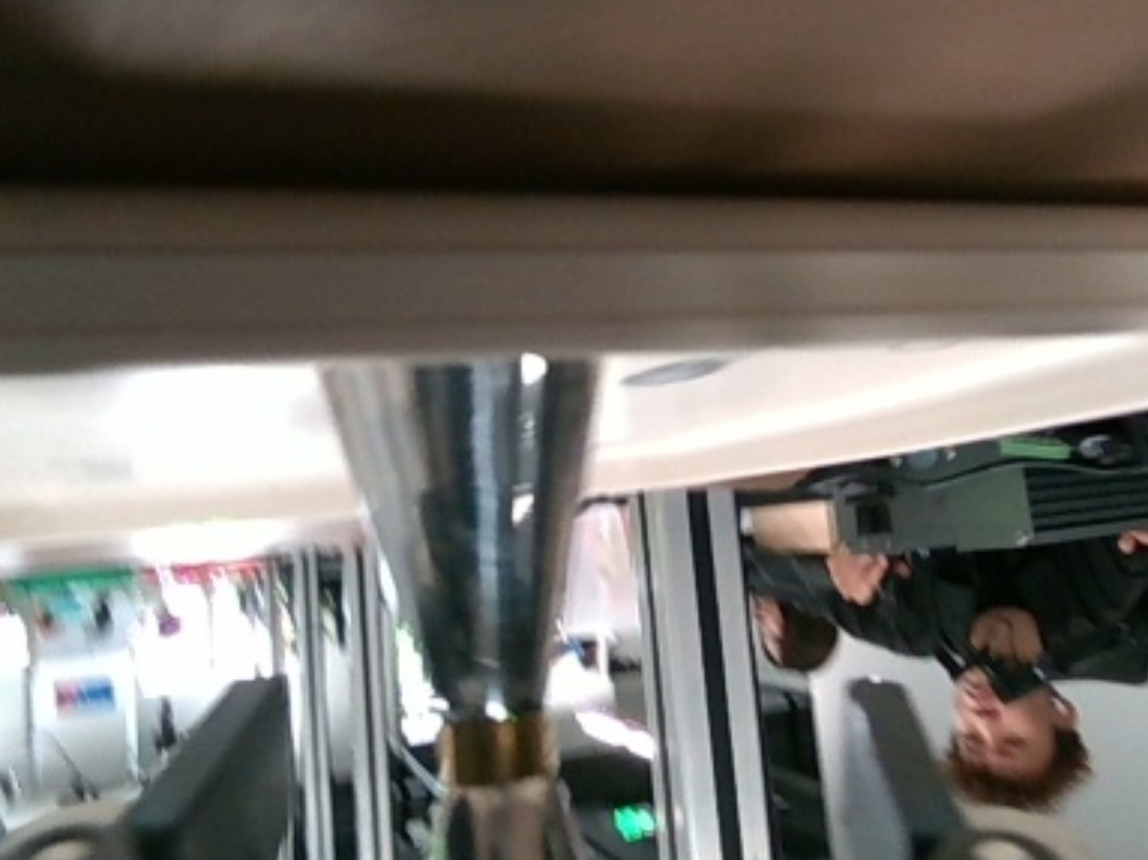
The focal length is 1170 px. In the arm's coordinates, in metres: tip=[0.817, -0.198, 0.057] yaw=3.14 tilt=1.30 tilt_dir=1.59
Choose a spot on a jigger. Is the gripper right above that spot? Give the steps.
Jigger: at (466, 450)
Going straight down, the gripper lands at: (525, 363)
Gap right in the image ~ -0.001 m
Gap up in the image ~ 0.060 m (as if seen from straight overhead; perspective puts the point's pixel below the landing spot)
Image right, in the arm's axes = (cos(yaw), sin(yaw)) = (cos(3.14), sin(3.14)) = (-1.000, 0.002)
Image up, in the arm's axes = (-sin(yaw), cos(yaw)) = (-0.002, -1.000)
Move = gap right * image right + gap up * image up = -0.001 * (-1.000, 0.002) + 0.060 * (-0.002, -1.000) = (0.001, -0.060) m
New position = tip + move = (0.817, -0.198) + (0.001, -0.060) = (0.818, -0.258) m
Distance to move = sqrt(0.001**2 + (-0.060)**2) = 0.060 m
Lined up (within 0.02 m)? 0.060 >= 0.02, so no
